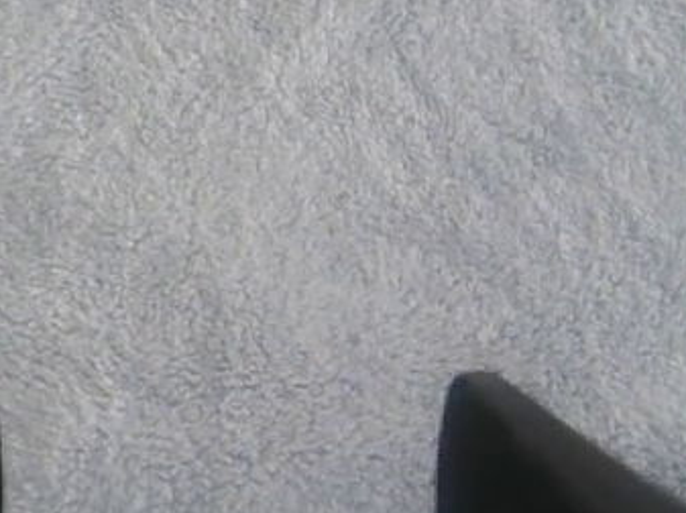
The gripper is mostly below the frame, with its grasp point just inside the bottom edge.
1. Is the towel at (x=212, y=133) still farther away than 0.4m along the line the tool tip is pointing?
No.
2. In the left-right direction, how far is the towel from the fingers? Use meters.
0.004 to the left
